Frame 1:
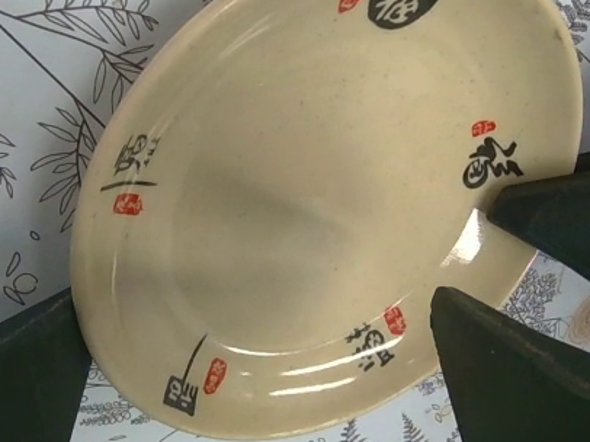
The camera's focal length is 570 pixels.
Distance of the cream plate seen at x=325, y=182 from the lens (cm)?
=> approximately 15.9 cm
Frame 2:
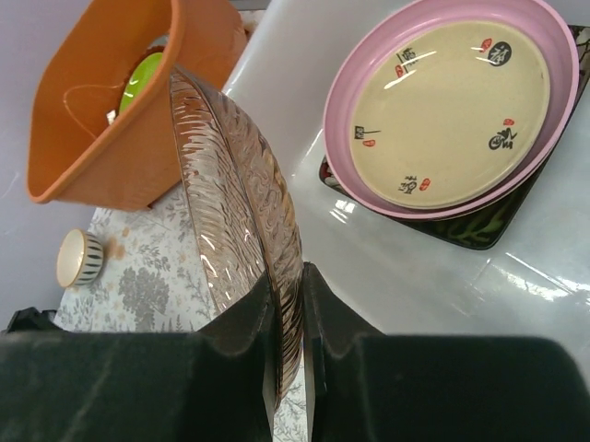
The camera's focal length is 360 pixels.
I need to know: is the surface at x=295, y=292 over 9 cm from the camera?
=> yep
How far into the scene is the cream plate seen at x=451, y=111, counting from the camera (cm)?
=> approximately 28.6 cm
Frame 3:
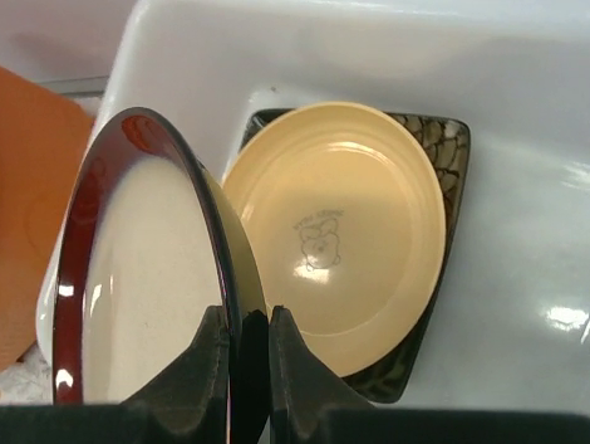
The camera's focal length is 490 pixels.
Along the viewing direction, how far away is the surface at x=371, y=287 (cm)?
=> approximately 34.1 cm
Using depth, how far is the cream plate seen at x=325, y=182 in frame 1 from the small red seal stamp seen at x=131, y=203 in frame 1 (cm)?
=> approximately 5.5 cm
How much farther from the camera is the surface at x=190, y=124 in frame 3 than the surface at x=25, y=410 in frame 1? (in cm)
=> 32.1 cm
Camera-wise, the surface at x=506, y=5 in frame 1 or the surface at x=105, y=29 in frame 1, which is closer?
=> the surface at x=105, y=29 in frame 1
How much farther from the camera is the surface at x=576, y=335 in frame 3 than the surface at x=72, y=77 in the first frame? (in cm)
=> 16.7 cm
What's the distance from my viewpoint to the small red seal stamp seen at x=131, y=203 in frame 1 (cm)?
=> approximately 12.9 cm
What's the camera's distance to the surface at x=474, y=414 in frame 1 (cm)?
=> approximately 12.0 cm
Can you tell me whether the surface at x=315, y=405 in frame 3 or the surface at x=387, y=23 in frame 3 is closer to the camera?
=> the surface at x=315, y=405 in frame 3
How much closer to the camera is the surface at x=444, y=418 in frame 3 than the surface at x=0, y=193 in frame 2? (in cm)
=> 63.6 cm
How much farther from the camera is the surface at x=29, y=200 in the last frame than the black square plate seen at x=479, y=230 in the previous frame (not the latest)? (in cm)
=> 13.6 cm
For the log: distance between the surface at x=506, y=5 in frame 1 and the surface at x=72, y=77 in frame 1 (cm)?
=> approximately 10.4 cm
